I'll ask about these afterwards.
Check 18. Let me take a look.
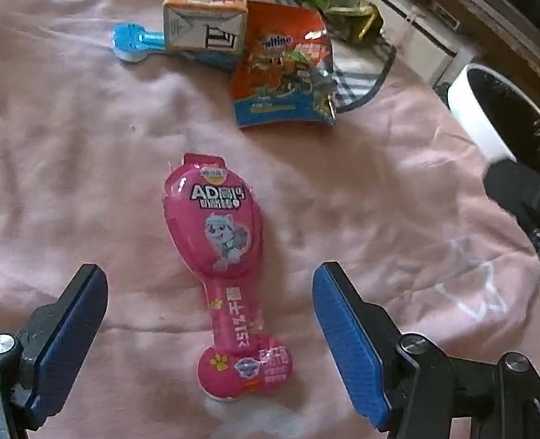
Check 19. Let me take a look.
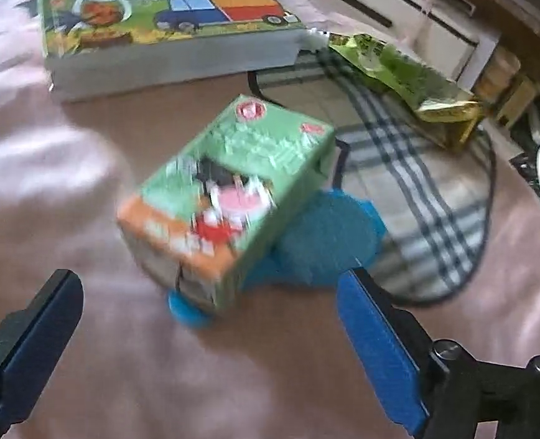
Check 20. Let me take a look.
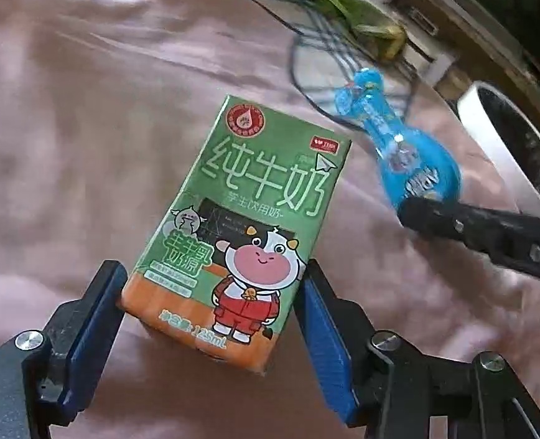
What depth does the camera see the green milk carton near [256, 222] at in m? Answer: 0.111
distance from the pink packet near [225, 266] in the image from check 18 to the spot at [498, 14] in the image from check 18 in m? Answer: 1.209
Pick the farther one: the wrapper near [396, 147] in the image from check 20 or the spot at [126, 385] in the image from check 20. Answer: wrapper near [396, 147] in the image from check 20
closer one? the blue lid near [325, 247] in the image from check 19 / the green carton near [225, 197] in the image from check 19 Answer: green carton
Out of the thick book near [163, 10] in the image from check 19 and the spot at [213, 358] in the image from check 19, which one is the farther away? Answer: thick book near [163, 10] in the image from check 19
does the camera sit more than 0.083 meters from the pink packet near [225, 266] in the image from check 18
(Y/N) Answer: Y
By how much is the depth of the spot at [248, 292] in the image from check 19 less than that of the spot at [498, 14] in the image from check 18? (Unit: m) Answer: 0.735
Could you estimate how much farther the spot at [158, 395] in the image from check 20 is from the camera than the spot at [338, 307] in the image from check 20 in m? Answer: 0.021
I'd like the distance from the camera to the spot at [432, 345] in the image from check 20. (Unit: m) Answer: 0.183
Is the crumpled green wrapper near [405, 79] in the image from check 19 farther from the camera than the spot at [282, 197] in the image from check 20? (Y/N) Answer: Y
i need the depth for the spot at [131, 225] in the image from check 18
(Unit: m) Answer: 0.155
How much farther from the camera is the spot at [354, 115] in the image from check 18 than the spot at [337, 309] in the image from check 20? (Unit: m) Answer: 0.160
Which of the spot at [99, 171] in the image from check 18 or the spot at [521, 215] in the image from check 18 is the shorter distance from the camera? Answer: spot at [521, 215] in the image from check 18
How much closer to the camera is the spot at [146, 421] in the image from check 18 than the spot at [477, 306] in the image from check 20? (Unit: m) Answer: 0.099
